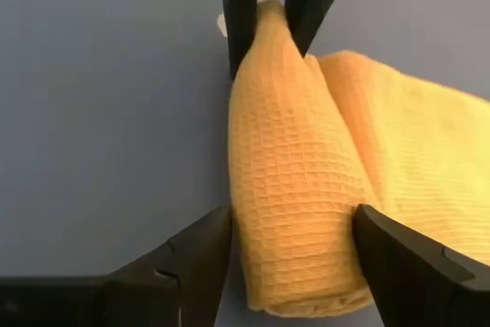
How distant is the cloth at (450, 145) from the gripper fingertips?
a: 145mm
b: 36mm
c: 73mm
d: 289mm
a: 145mm
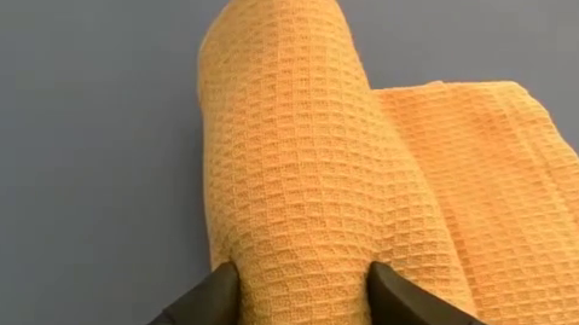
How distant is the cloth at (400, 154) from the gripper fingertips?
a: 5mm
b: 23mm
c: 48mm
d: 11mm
c: 48mm
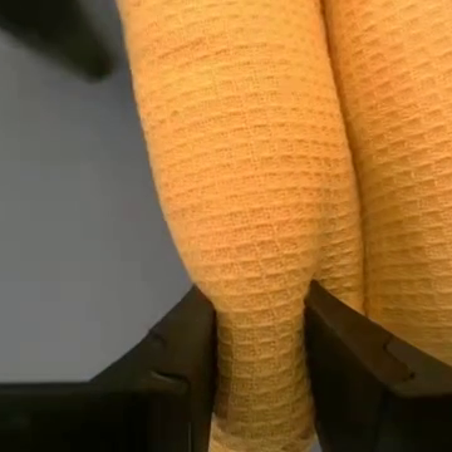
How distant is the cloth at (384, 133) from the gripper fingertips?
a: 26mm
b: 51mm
b: 51mm
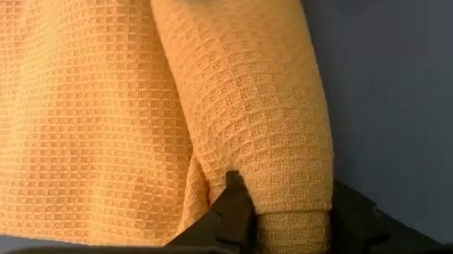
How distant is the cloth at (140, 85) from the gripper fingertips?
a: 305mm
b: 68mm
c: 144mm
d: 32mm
b: 68mm
